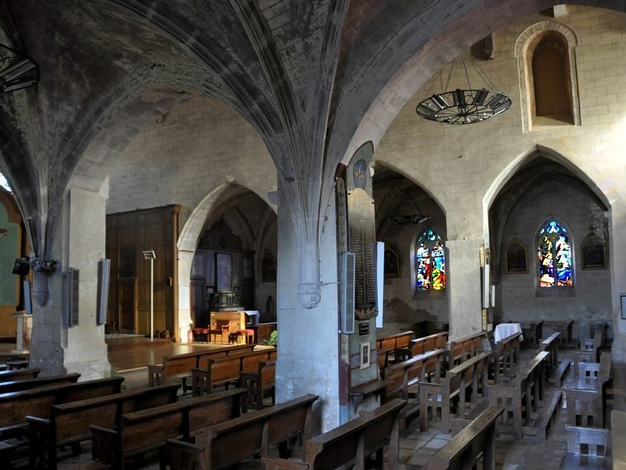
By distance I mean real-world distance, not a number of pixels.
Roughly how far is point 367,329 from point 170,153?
1207cm

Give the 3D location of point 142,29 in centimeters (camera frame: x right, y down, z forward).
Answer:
(-217, -261, 715)

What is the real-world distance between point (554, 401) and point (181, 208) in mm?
11980

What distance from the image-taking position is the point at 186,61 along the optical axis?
7.46 meters

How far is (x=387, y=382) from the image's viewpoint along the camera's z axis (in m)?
6.82

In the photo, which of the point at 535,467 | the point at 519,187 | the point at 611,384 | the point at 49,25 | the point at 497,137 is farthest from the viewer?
the point at 519,187

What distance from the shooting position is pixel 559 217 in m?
18.9

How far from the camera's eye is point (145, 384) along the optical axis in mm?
9351

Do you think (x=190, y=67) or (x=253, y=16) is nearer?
(x=253, y=16)

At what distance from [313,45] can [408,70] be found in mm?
1074

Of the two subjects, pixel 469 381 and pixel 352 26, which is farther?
pixel 469 381

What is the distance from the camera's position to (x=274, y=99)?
634cm

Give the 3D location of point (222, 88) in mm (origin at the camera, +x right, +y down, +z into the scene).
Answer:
(-1157, -1875, 7214)

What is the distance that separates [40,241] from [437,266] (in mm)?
14981

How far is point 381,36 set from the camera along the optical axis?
5.91 meters

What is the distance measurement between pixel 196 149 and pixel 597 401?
43.7 ft

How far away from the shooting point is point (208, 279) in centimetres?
1985

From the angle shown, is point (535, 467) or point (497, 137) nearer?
point (535, 467)

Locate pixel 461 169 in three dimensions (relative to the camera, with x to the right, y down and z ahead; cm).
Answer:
(355, -156, 1365)

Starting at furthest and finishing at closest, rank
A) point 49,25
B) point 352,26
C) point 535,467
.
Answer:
point 49,25, point 352,26, point 535,467

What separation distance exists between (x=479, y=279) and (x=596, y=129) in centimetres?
412

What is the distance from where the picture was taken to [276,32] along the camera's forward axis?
6081 millimetres

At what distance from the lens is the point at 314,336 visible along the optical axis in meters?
6.19
